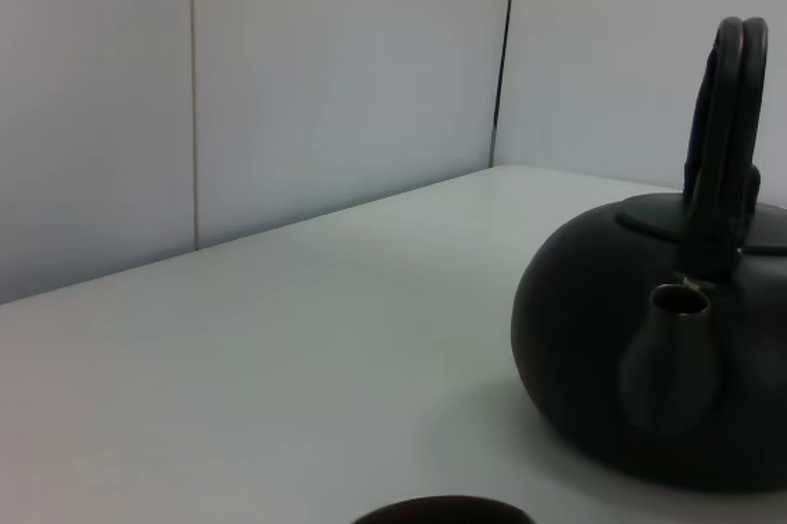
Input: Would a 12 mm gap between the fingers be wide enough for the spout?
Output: Nope.
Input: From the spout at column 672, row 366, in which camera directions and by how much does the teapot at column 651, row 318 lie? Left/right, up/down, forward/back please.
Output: Left: 9 mm / up: 13 mm / back: 9 mm.
